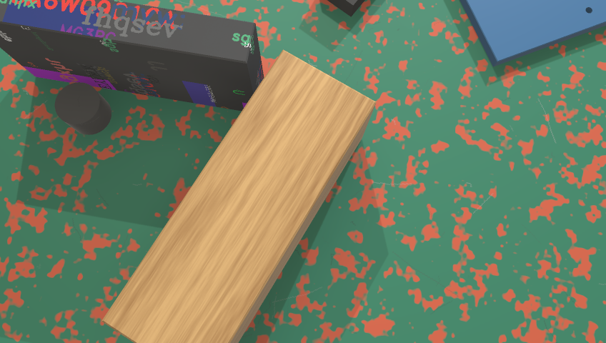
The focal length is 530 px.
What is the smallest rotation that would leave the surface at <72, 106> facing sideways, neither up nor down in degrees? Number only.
90
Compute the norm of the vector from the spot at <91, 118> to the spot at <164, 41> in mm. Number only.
83
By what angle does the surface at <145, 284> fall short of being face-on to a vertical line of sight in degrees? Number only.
0
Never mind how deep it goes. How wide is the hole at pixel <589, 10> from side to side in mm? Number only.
5
